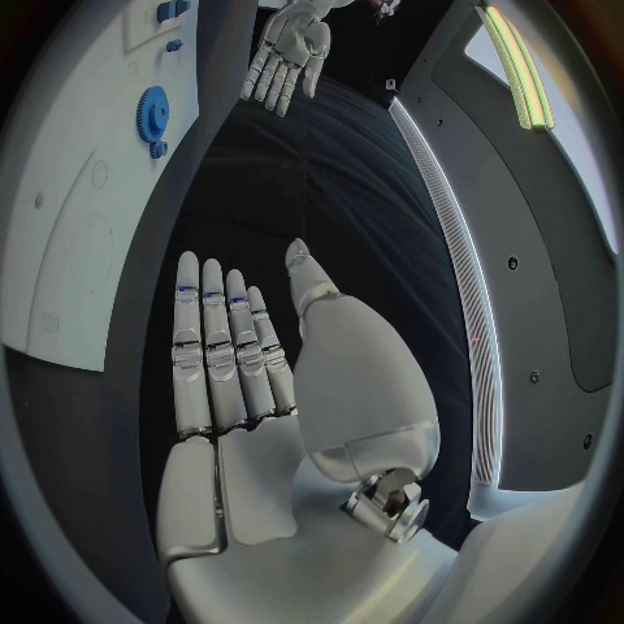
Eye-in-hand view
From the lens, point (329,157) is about 86 cm away.
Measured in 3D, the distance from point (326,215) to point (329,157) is 40 cm.
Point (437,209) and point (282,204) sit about 159 cm from each other.
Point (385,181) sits 103 cm from the camera.
